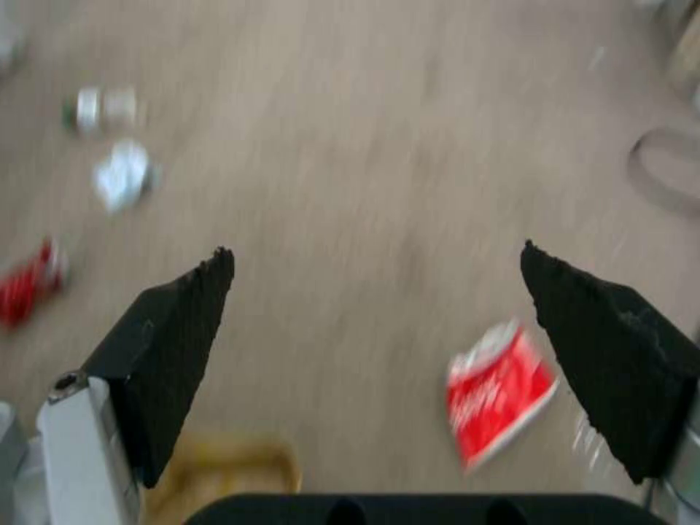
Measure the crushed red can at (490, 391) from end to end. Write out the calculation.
Real span ≈ 14.8 cm
Opposite edges: (450, 424), (538, 353)
Span in pixels = sqrt((538 - 450)^2 + (424 - 353)^2) = 113 px
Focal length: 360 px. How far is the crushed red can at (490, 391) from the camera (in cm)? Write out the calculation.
Distance from the camera = focal length * real span / span in pixels = 360 * 14.8 / 113 = 47.2 cm
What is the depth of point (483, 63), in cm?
92.5
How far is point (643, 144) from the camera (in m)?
0.751
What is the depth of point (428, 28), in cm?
102.3
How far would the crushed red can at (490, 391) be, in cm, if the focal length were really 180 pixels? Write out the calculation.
Distance from the camera = focal length * real span / span in pixels = 180 * 14.8 / 113 = 23.6 cm
